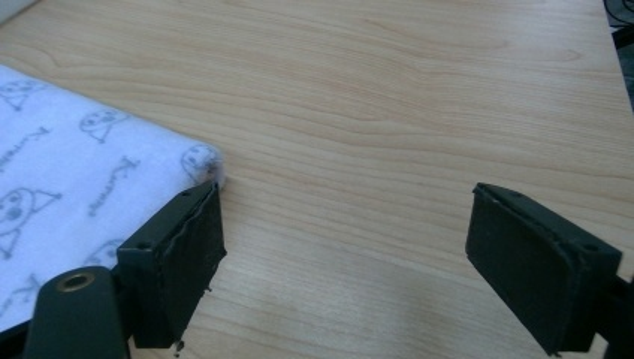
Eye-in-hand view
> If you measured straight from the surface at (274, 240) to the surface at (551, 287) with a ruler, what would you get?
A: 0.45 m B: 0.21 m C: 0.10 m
C
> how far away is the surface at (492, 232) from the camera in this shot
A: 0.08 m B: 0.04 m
A
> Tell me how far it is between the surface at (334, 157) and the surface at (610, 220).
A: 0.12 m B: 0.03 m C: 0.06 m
A
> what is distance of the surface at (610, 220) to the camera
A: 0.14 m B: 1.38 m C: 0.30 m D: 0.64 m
A
